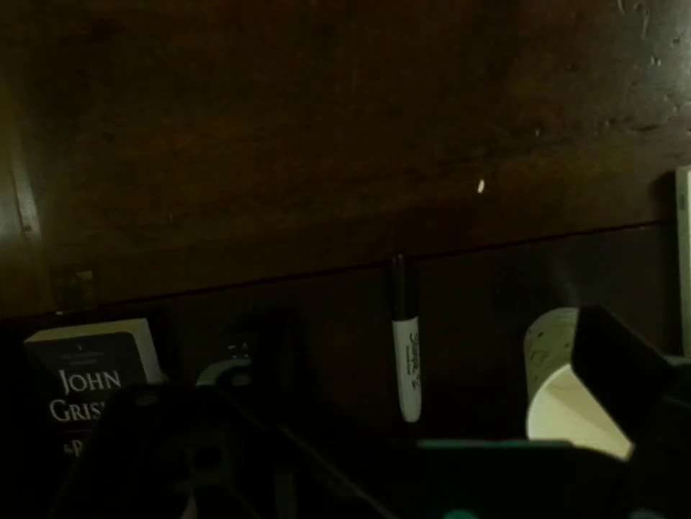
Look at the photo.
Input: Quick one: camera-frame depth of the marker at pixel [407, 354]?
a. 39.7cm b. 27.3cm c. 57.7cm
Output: a
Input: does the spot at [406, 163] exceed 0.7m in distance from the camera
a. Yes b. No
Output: b
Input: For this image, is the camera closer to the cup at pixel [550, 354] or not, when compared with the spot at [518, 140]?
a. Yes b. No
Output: a
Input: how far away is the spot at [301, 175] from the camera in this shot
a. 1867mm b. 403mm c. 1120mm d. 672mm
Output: b
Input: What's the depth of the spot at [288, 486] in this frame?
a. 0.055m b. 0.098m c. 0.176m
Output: b
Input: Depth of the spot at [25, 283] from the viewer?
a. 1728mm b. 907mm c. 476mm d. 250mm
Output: c
